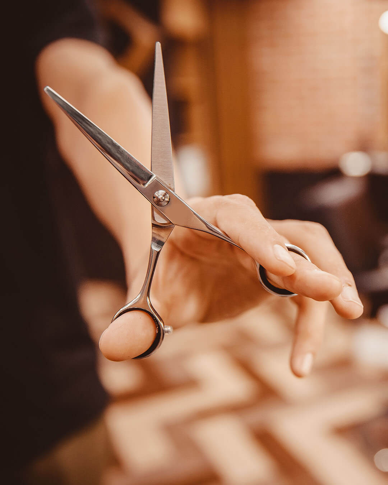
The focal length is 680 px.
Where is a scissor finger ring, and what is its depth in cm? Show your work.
Location: (272, 286)
Opposite edges: (267, 291), (299, 247)
Size in pixels = √((299 − 267)² + (291 − 247)²) = 54 px
Real size ≈ 2.8 cm
Depth = focal length × real size / size in pixels = 680 × 2.8 / 54 = 35.3 cm
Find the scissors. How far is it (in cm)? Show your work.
Location: (156, 192)
Opposite edges: (156, 44), (170, 331)
Size in pixels = √((170 − 156)² + (331 − 44)²) = 287 px
Real size ≈ 14.9 cm
Depth = focal length × real size / size in pixels = 680 × 14.9 / 287 = 35.3 cm
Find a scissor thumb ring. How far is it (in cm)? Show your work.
Location: (156, 321)
Opposite edges: (130, 301), (160, 344)
Size in pixels = √((160 − 130)² + (344 − 301)²) = 52 px
Real size ≈ 2.7 cm
Depth = focal length × real size / size in pixels = 680 × 2.7 / 52 = 35.3 cm
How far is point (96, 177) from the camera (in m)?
0.473
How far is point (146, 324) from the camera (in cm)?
34.4
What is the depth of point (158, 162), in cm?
36.0
